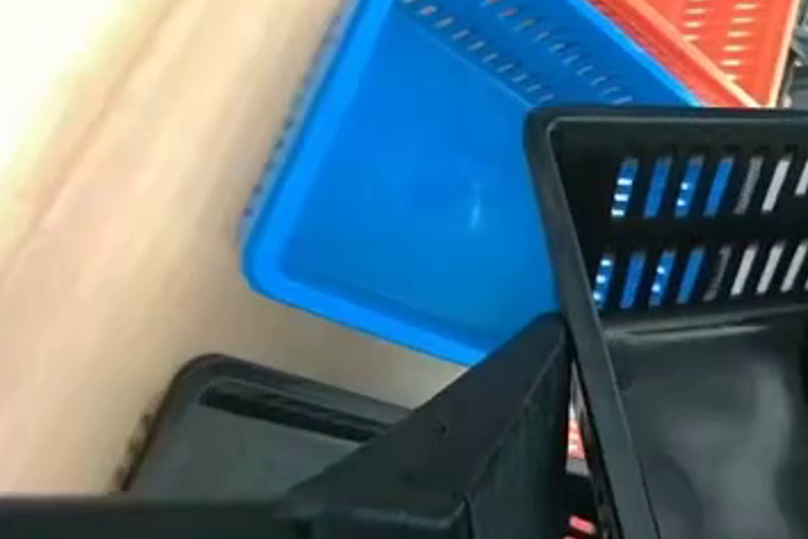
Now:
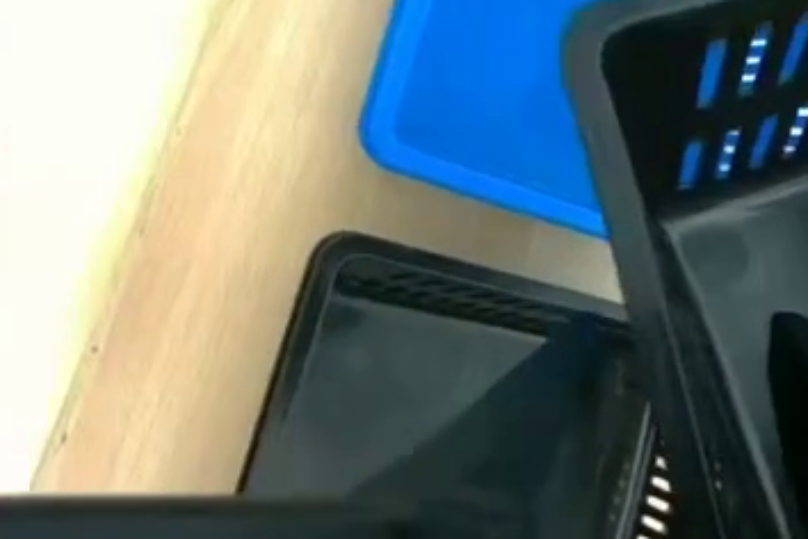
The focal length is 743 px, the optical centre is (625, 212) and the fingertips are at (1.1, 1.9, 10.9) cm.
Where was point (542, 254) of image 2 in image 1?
[413, 387]
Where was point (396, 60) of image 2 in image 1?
[291, 186]
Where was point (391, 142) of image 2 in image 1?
[274, 271]
